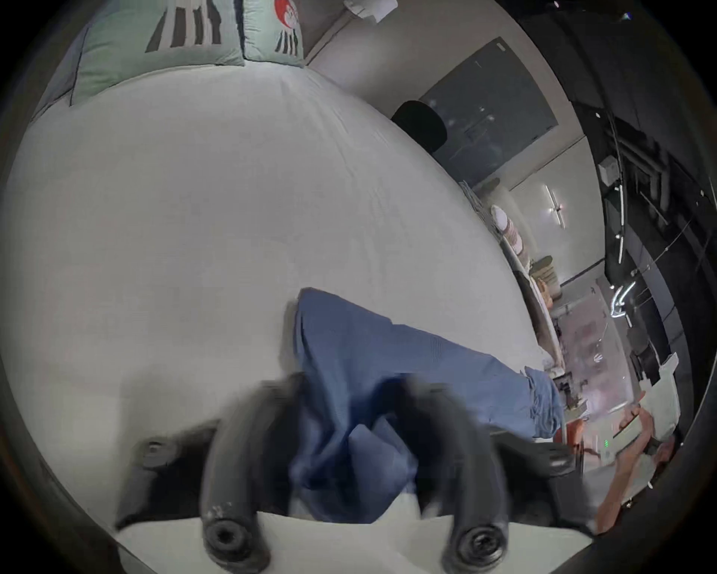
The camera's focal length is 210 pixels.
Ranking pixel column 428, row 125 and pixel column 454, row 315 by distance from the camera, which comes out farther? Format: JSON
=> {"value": "pixel column 428, row 125"}
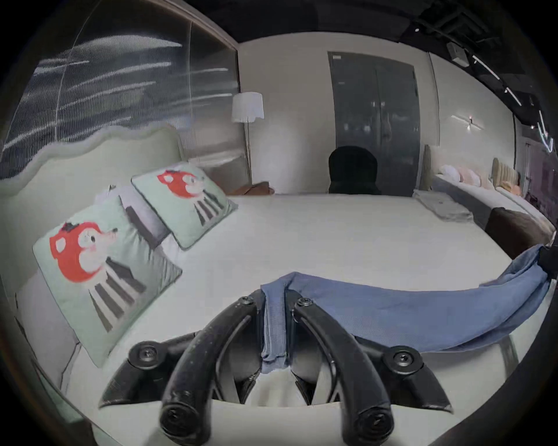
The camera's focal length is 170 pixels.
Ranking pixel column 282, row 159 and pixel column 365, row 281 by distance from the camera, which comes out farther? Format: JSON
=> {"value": "pixel column 282, row 159"}
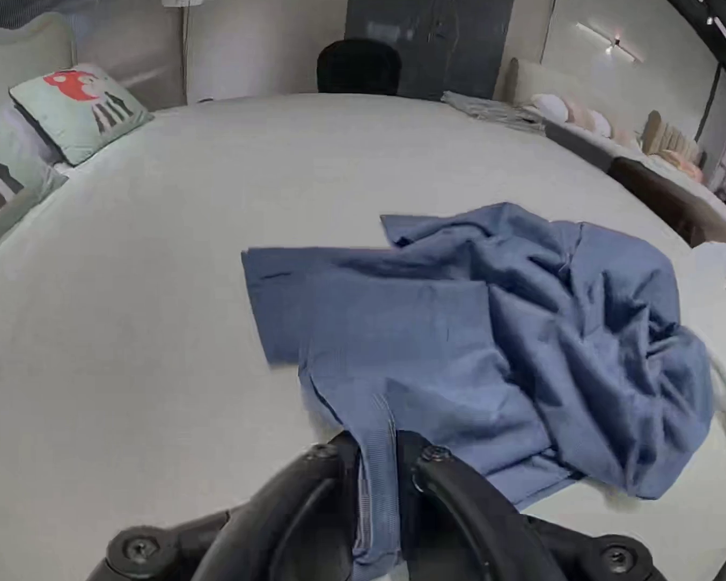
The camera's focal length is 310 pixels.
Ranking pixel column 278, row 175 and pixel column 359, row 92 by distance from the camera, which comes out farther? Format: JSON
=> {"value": "pixel column 359, row 92"}
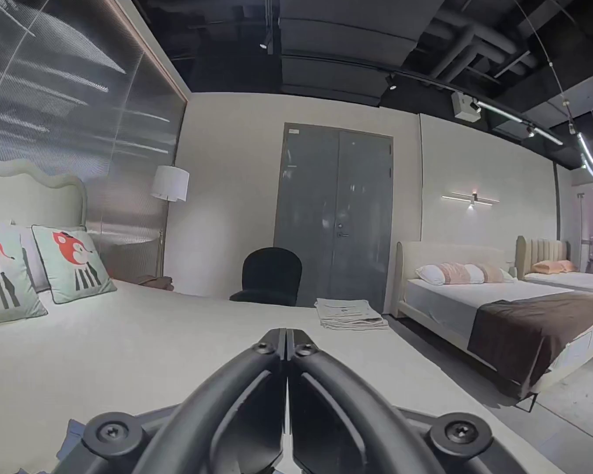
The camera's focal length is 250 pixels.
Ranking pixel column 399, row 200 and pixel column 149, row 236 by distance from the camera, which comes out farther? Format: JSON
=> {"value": "pixel column 399, row 200"}
